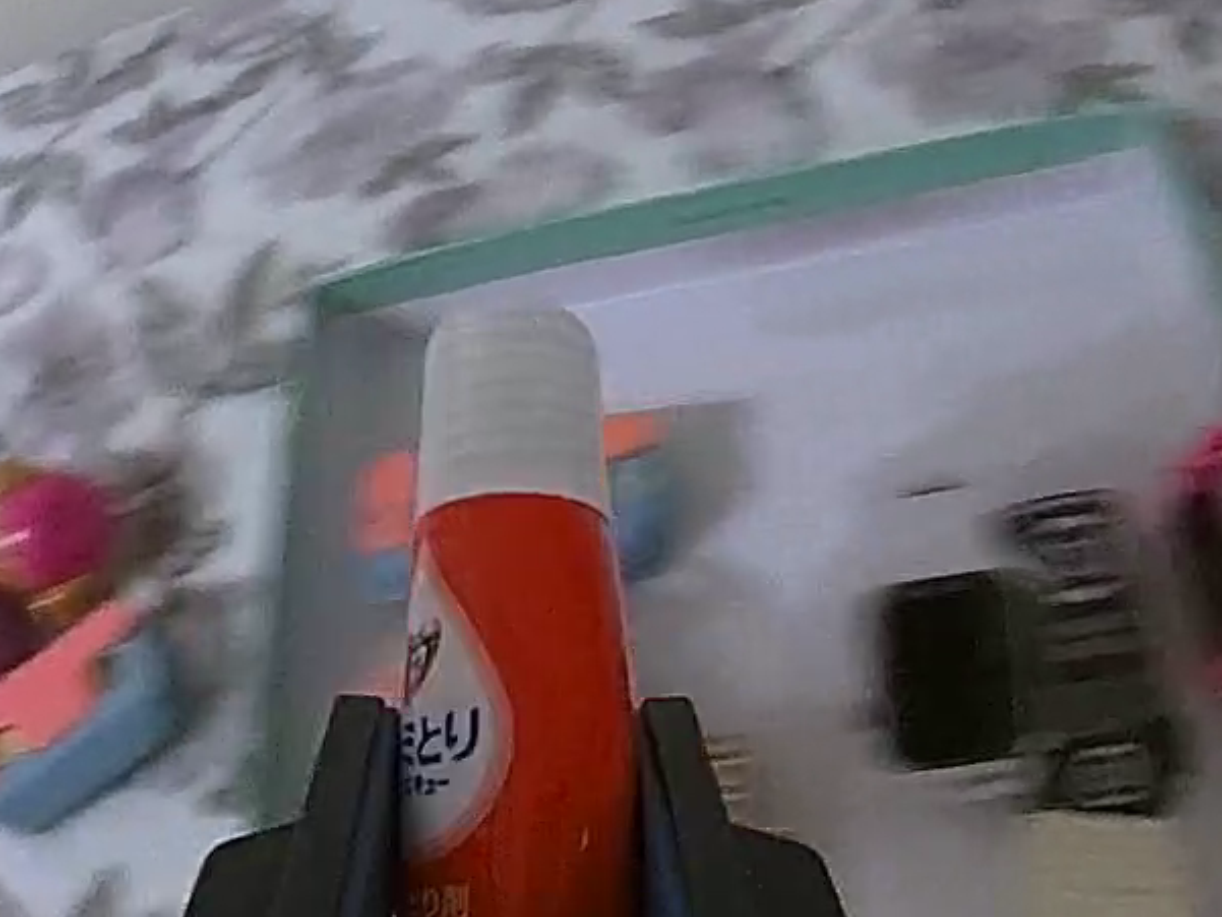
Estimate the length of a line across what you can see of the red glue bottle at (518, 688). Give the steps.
Real size ≈ 2.0 cm
Endpoints: (405, 688), (631, 688)
Size in the image = 631 - 405 = 226 px
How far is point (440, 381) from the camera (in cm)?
12.8
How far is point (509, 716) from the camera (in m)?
0.106
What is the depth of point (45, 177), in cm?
48.0
